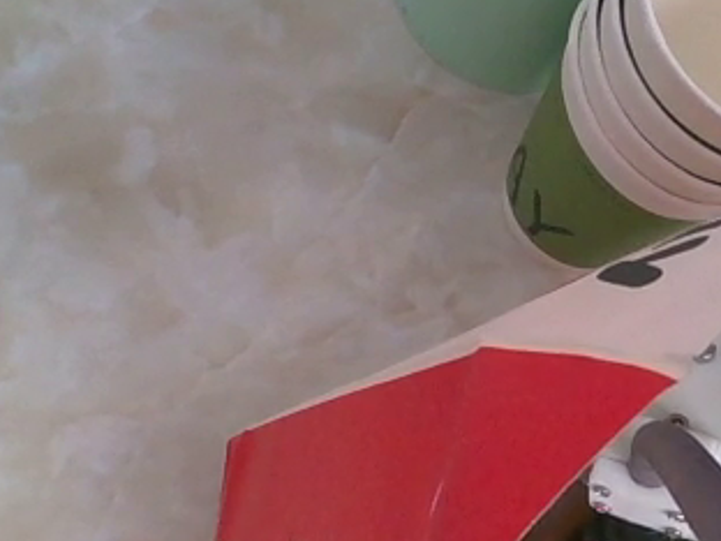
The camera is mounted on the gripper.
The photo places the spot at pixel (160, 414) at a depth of 13.6 inches.
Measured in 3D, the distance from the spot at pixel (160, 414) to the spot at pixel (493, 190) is 6.7 inches.
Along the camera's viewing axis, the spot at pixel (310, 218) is 15.0 inches out.
